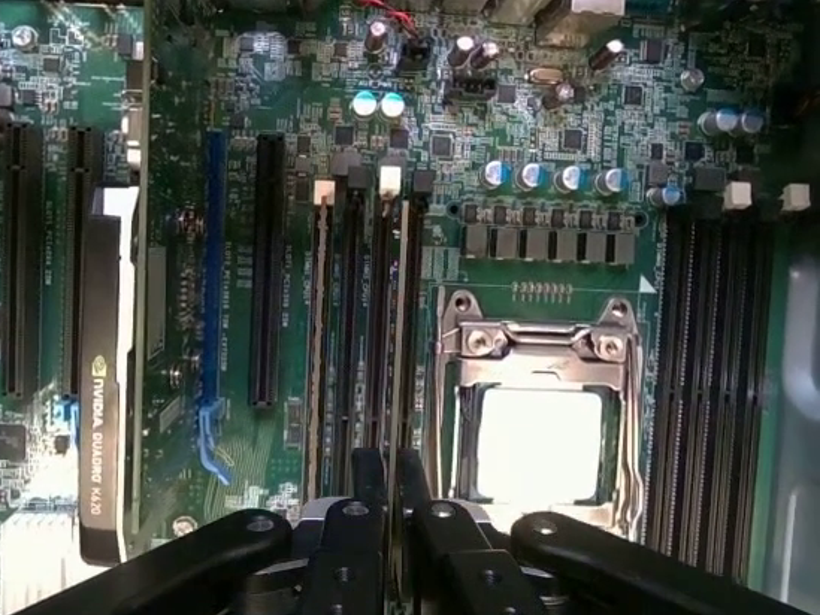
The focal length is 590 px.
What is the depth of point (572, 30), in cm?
18.9
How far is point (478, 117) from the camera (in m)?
0.202
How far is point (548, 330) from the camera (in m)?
0.204
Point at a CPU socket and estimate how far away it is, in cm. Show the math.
Pixel: (545, 429)
Endpoints: (433, 408), (641, 418)
Span in pixels = √((641 − 433)² + (418 − 408)²) = 208 px
True span ≈ 7.3 cm
Depth = focal length × true span / span in pixels = 590 × 7.3 / 208 = 20.7 cm
